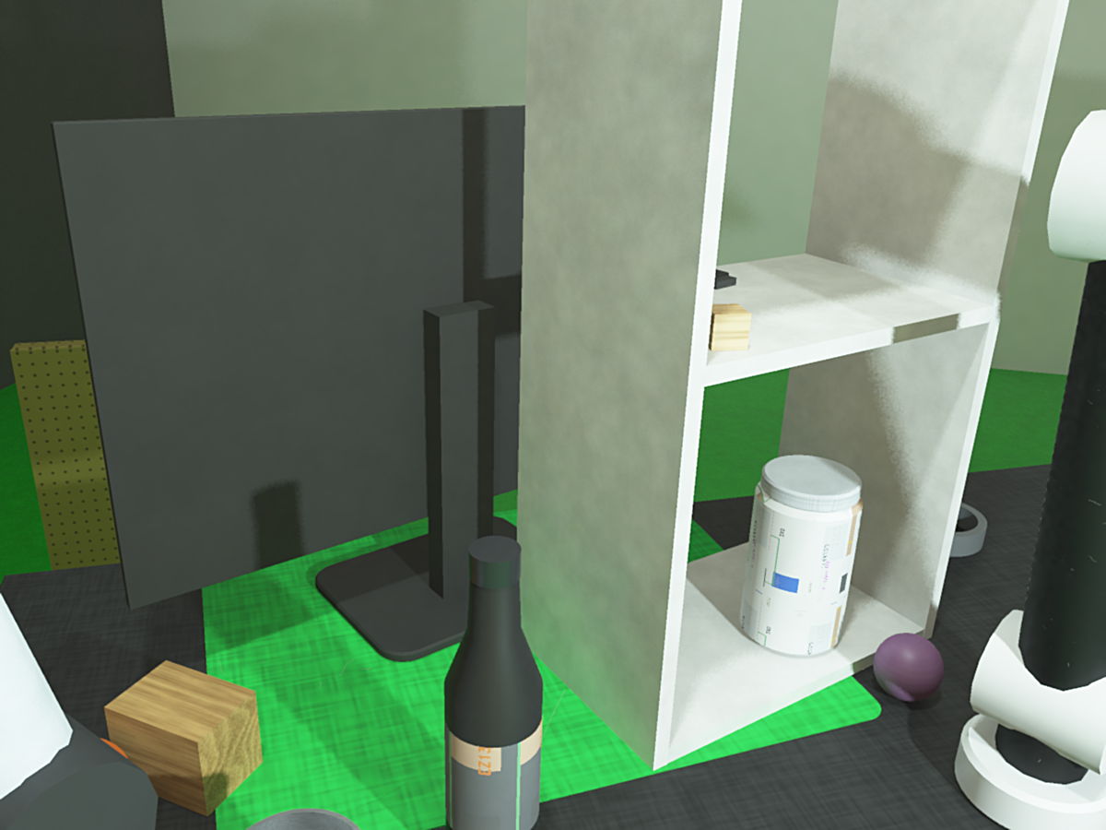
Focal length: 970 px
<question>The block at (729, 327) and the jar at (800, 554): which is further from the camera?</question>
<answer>The jar</answer>
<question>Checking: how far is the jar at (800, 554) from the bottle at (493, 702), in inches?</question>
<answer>12.9 in</answer>
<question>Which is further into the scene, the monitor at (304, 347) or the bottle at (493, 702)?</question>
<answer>The monitor</answer>
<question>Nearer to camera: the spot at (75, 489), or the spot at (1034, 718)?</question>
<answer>The spot at (1034, 718)</answer>
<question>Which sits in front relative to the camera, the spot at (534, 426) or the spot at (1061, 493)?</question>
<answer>The spot at (1061, 493)</answer>
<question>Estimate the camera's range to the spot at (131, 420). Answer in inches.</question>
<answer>27.1 in</answer>
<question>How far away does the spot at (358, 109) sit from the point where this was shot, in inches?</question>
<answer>158.2 in</answer>
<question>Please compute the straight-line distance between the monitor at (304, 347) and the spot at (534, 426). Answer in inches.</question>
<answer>7.4 in</answer>
